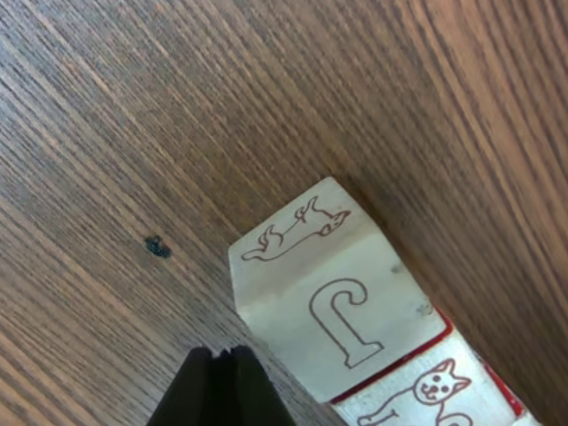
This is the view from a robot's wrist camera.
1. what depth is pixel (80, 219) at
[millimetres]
~102 millimetres.
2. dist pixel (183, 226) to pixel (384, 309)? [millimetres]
~49 millimetres.
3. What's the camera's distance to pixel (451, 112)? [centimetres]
~10.7 centimetres.
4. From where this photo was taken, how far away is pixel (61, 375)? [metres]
~0.116 metres.
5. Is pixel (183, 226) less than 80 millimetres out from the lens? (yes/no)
No.
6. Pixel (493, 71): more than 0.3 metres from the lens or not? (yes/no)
No.
